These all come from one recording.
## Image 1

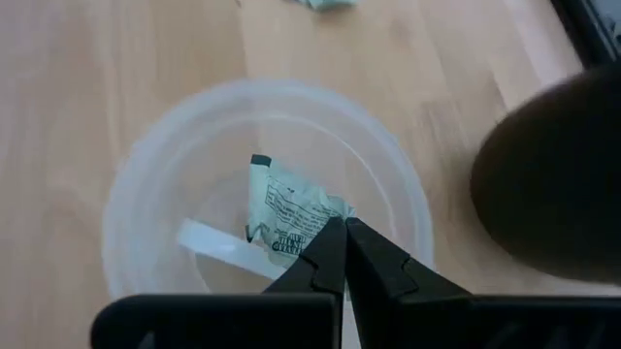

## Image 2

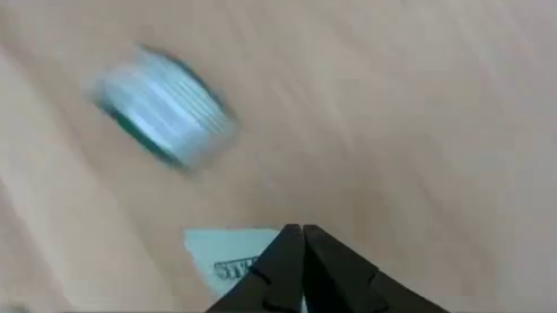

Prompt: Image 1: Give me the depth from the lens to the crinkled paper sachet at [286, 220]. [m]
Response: About 0.110 m.

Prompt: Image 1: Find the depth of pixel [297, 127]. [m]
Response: About 0.176 m.

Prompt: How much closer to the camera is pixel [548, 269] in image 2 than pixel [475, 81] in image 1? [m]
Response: 0.096 m.

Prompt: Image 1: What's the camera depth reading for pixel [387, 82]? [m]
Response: About 0.207 m.

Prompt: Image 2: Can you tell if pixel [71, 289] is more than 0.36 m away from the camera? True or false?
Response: False.

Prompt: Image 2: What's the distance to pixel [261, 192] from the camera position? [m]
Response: About 0.159 m.

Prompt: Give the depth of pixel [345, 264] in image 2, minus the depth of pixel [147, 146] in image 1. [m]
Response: -0.072 m.

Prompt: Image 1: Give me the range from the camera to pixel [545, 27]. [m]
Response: About 0.285 m.

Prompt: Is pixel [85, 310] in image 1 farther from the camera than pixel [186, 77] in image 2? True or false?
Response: False.

